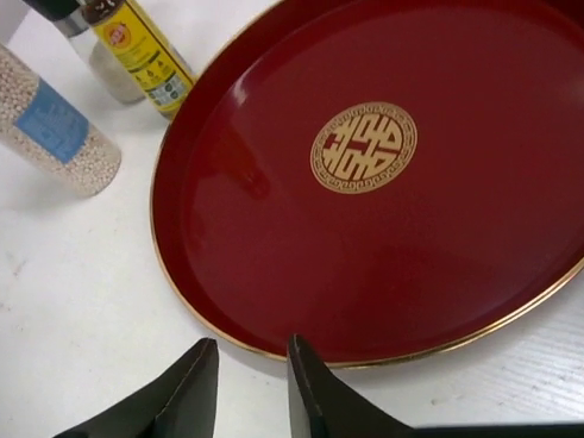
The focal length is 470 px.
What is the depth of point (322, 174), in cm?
30.9
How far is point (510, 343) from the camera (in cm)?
22.7
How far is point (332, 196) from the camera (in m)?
0.299
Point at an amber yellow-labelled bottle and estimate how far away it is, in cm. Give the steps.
Pixel: (118, 20)
Opposite edges: (119, 61), (158, 30)
Apparent size = √((158 - 119)² + (61 - 30)²) = 50 px
Physical size ≈ 3.7 cm
Distance = focal length × physical size / apparent size = 470 × 3.7 / 50 = 34.8 cm
